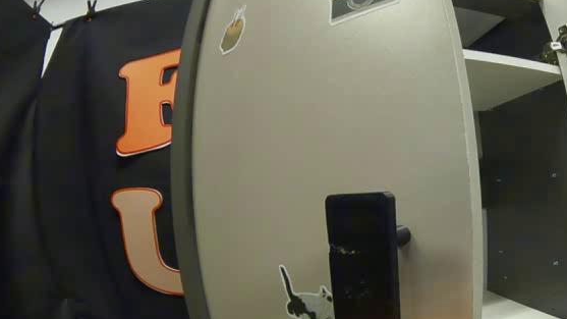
### Which is closest to the camera between the point at (541,310) and the point at (211,38)?
A) the point at (541,310) B) the point at (211,38)
B

### whats closer to the camera the point at (221,7) or the point at (136,21)
A) the point at (136,21) B) the point at (221,7)
B

### Which one is closer up, the point at (191,160) or the point at (489,310)?
A) the point at (489,310) B) the point at (191,160)
B

### Find the depth of the point at (563,0).
A) 27.9cm B) 53.6cm
A

